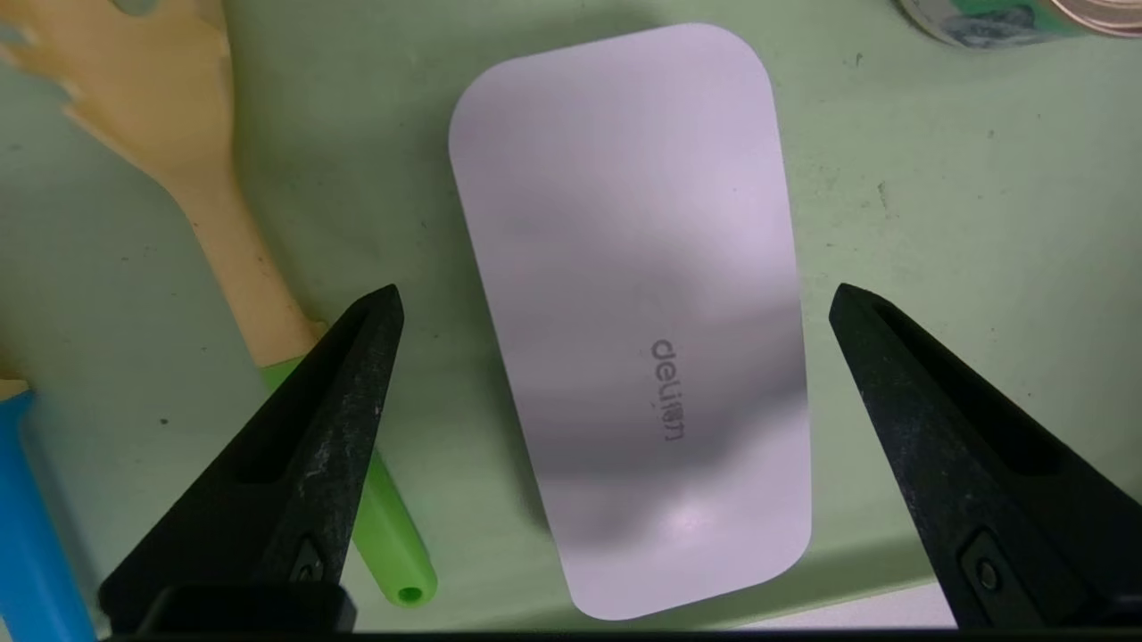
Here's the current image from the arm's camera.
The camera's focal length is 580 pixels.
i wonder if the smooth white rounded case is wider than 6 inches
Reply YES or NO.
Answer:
NO
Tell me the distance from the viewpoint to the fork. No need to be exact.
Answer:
About 5 inches from the camera.
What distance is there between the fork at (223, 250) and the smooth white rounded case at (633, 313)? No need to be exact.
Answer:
3 inches or so.
